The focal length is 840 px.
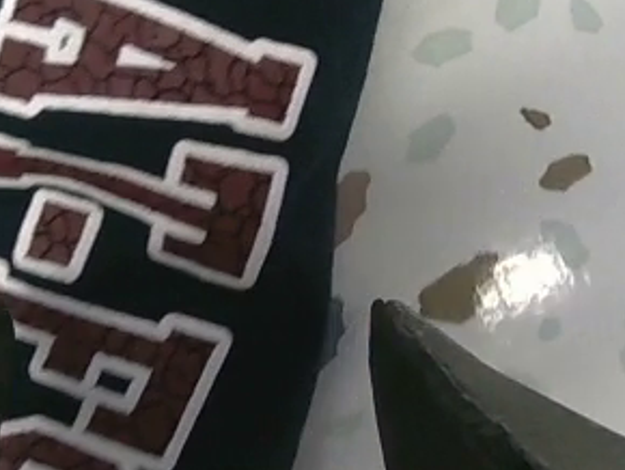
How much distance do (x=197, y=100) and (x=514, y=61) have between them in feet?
0.222

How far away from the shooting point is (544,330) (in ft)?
0.583

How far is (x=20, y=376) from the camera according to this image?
155 mm

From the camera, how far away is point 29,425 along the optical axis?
0.508 ft

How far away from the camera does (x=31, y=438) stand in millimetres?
155

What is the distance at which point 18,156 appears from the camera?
0.144 m

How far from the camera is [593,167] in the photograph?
0.172 meters

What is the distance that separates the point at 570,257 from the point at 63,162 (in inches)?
4.00

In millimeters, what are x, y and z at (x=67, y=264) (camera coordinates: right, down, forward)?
(-46, 5, 154)

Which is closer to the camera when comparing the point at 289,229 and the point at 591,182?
the point at 289,229

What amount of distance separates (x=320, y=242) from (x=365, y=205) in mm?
16

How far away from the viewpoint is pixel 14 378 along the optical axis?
0.154 m

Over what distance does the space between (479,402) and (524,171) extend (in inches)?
3.25

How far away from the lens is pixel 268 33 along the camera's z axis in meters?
0.139

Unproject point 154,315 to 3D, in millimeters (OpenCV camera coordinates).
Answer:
(-29, 15, 154)

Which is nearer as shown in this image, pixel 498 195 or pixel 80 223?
pixel 80 223

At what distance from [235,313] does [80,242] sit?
1.24 inches

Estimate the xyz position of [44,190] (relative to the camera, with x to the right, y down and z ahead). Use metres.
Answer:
(-0.049, -0.008, 0.150)

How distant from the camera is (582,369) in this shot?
179 millimetres
